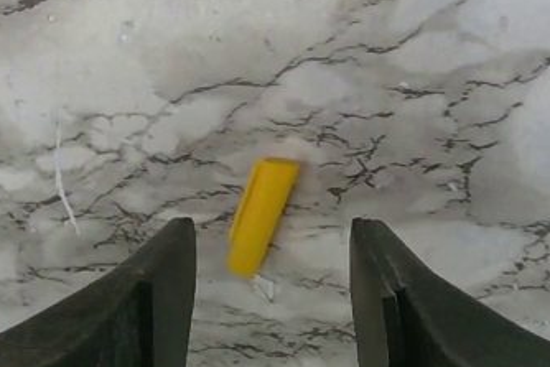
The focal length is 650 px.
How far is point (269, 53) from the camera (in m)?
0.207
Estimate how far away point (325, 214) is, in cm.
21.3
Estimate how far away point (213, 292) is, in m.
0.228
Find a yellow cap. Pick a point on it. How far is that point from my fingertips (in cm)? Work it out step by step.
Where the fingertips would meet: at (273, 230), depth ≈ 14.9 cm
Yellow cap: at (272, 180), depth ≈ 20.6 cm
Forward = object depth - fingertip depth = 20.6 - 14.9 = 5.7 cm
Right of the fingertips ≈ -0.3 cm
Down from the fingertips ≈ -0.9 cm
Distance = √(forward² + right² + down²) = √(5.7² + (-0.3)² + (-0.9)²) = 5.8 cm
